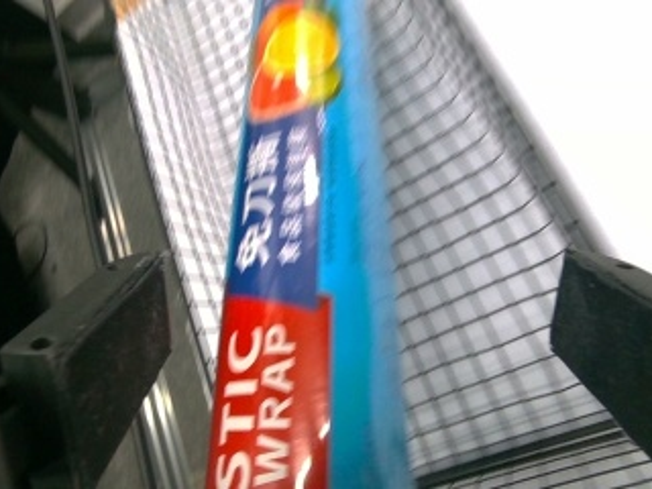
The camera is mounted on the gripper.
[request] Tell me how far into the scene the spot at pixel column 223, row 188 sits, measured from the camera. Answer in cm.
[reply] Close to 28 centimeters.
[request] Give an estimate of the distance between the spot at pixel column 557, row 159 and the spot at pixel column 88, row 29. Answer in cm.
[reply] Roughly 147 centimeters in a straight line.
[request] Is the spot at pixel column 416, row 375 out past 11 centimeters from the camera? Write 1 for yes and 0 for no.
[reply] 1
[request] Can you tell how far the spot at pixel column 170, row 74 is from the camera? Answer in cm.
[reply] Depth: 31 centimeters.
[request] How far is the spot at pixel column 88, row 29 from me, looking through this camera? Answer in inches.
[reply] Depth: 50 inches.
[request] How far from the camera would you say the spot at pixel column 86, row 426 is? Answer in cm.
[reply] Maybe 6 centimeters.
